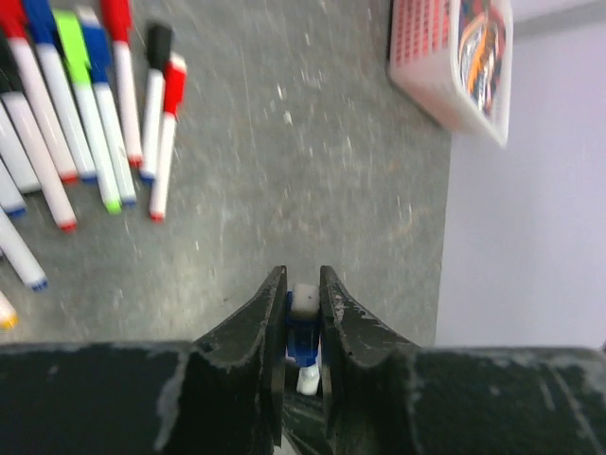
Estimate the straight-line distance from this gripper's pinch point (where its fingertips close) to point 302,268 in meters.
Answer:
0.234

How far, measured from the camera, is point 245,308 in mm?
100

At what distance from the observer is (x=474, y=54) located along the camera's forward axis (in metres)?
0.538

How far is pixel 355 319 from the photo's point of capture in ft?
0.298

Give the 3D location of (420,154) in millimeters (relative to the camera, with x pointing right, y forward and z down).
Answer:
(191, 629, -123)

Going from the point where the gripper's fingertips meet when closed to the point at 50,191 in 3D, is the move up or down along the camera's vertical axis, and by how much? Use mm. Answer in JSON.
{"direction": "up", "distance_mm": 38}

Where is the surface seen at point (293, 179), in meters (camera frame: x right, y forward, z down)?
(-0.016, 0.365, -0.047)

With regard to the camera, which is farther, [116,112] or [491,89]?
[491,89]

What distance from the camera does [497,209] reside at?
72.8 centimetres

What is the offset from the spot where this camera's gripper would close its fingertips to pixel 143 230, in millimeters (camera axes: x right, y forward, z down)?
(-108, 96, -17)

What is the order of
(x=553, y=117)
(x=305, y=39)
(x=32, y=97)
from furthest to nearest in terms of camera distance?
(x=553, y=117), (x=305, y=39), (x=32, y=97)

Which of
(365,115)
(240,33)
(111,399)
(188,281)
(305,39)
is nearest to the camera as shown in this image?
(111,399)

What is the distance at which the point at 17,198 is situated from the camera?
18.3 centimetres

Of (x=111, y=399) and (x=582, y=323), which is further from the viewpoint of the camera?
(x=582, y=323)

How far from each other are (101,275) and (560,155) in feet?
2.500

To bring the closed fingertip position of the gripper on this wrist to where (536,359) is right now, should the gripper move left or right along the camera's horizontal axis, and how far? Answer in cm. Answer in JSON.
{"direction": "right", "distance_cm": 2.3}

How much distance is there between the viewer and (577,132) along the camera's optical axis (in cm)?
66.4

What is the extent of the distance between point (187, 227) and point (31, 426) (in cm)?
25.1

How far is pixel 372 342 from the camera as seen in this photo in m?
0.076

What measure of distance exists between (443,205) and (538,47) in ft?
1.172

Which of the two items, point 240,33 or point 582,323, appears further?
point 582,323

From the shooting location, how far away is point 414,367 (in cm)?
3.3

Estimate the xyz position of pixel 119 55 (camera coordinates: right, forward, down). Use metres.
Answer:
(-0.113, 0.219, -0.103)

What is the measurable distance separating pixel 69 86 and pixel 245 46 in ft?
0.500

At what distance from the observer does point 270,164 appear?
33.9 centimetres

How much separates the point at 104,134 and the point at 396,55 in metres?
0.410

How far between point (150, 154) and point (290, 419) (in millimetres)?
179
